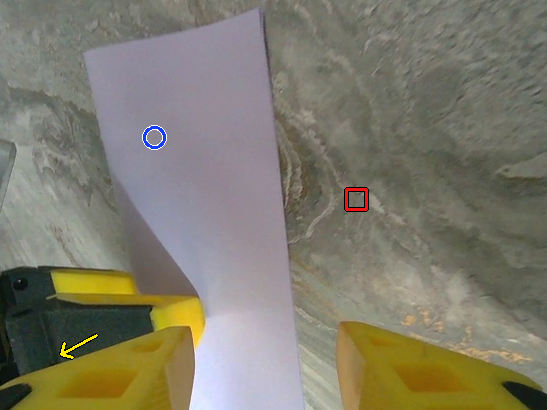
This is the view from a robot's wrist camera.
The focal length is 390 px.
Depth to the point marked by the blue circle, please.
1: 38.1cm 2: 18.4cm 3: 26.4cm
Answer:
2
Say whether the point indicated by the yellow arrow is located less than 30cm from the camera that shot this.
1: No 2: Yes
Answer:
2
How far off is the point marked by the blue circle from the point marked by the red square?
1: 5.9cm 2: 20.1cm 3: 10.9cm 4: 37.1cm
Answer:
3
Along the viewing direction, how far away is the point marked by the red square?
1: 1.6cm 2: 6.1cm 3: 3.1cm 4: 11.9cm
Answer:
4
